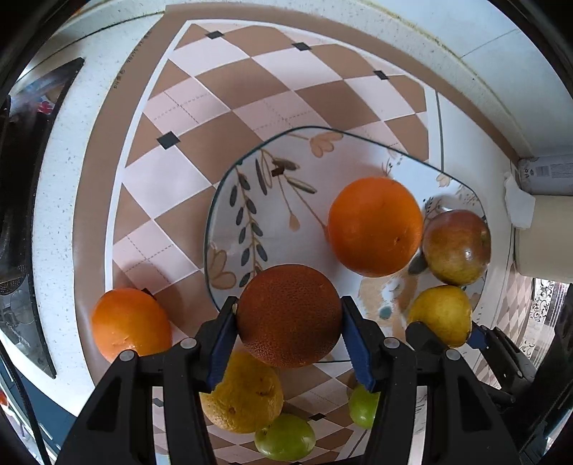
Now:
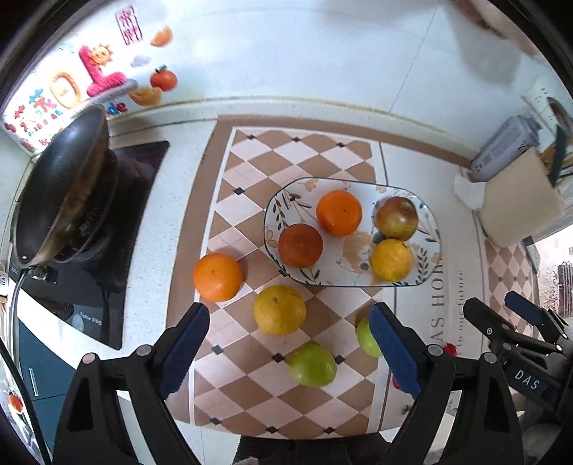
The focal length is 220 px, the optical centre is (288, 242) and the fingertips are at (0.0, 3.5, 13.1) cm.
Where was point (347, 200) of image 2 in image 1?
[404, 212]
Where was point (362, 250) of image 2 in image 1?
[389, 286]
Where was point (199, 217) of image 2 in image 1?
[98, 196]
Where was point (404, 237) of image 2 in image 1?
[465, 283]
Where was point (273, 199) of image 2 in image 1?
[234, 171]
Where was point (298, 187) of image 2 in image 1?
[295, 146]
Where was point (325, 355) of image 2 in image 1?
[303, 427]
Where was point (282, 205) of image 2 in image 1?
[252, 185]
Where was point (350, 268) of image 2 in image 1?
[363, 314]
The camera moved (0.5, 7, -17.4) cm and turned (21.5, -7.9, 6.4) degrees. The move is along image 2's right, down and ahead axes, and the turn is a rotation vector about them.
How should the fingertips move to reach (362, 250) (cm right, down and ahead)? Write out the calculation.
Same point in image 1: (389, 286)
Lens distortion: small
With the camera's turn undone = (389, 286) rotated by (-21.5, 7.9, -6.4) degrees = (460, 375)
Parallax in y = 375 - 250 = 125 px
Pixels from centre = 375 - 242 = 133 px
Depth = (focal length * move down - pixels from centre * move ahead) / parallax = (220 * 7 - 133 * (-17.4)) / 125 = (1540 - (-2314.2)) / 125 = 3854.2 / 125 = 30.8 cm
Right of the camera ~ 10.8 cm
Down from the camera ~ 1.2 cm
Offset = (right, down, depth) - fingertips = (10.8, 1.2, 30.8) - (0.0, 3.5, 13.1) = (10.8, -2.3, 17.7) cm
Is that point where the fingertips would close? no
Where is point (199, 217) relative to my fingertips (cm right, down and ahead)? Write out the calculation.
Same point in image 1: (98, 196)
Lens distortion: large, but it mostly cancels out here
With the camera's turn undone = (98, 196) rotated by (-21.5, 7.9, -6.4) degrees = (145, 298)
Parallax in y = 298 - 217 = 81 px
Pixels from centre = 298 - 242 = 56 px
Depth = (focal length * move down - pixels from centre * move ahead) / parallax = (220 * 7 - 56 * (-17.4)) / 81 = (1540 - (-974.4)) / 81 = 2514.4 / 81 = 31.0 cm
Right of the camera ~ -13.4 cm
Down from the camera ~ -3.8 cm
Offset = (right, down, depth) - fingertips = (-13.4, -3.8, 31.0) - (0.0, 3.5, 13.1) = (-13.4, -7.3, 17.9) cm
Is that point where the fingertips would close? no
